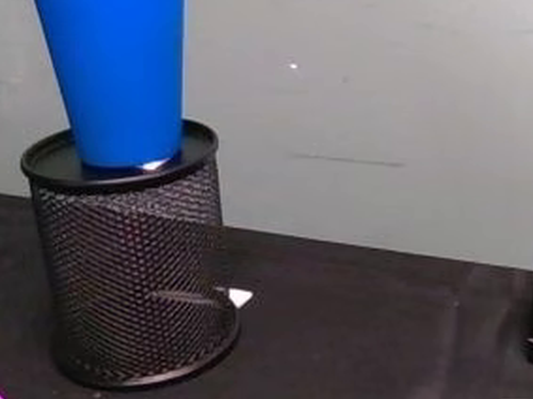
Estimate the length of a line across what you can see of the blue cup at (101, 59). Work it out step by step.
Real span ≈ 5.1 cm
Edges: (51, 59), (181, 59)
Span in the image = 181 - 51 = 130 px
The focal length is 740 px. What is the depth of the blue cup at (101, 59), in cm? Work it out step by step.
Distance = focal length × real span / span in the image = 740 × 5.1 / 130 = 29.0 cm
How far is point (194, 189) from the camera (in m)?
0.31
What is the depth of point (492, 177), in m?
0.68
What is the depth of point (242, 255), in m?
0.44
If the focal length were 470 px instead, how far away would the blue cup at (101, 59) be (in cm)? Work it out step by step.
Distance = focal length × real span / span in the image = 470 × 5.1 / 130 = 18.4 cm
